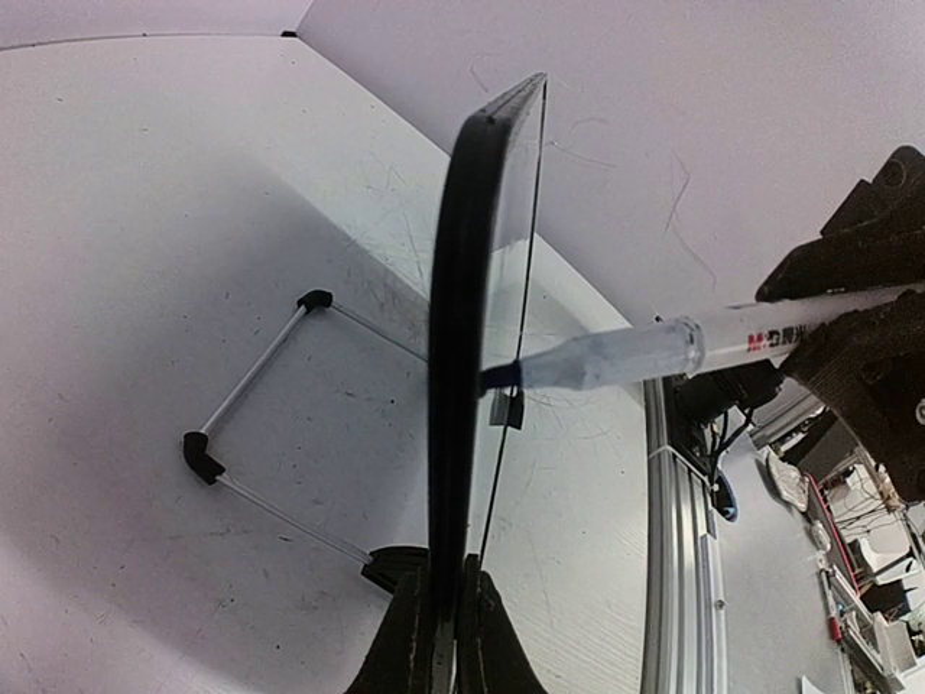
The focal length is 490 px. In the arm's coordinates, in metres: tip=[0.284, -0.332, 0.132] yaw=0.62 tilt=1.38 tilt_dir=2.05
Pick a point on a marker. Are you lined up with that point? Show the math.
Marker: at (651, 347)
Where the gripper would land if lowered straight down: (266, 667)
Offset right in the image ≈ -0.008 m, ignoring height (the point only appears right of the landing spot because of the viewpoint)
Offset up in the image ≈ 0.013 m
Image right, in the arm's axes = (cos(yaw), sin(yaw)) = (cos(0.62), sin(0.62)) = (0.814, 0.581)
Image up, in the arm's axes = (-sin(yaw), cos(yaw)) = (-0.581, 0.814)
Move = offset right × image right + offset up × image up = -0.008 × (0.814, 0.581) + 0.013 × (-0.581, 0.814) = (-0.014, 0.006) m
Target = tip + move = (0.284, -0.332) + (-0.014, 0.006) = (0.270, -0.326) m
Length of the move = √((-0.014)² + 0.006²) = 0.015 m
Lined up (within 0.02 m)? 0.015 < 0.02, so yes
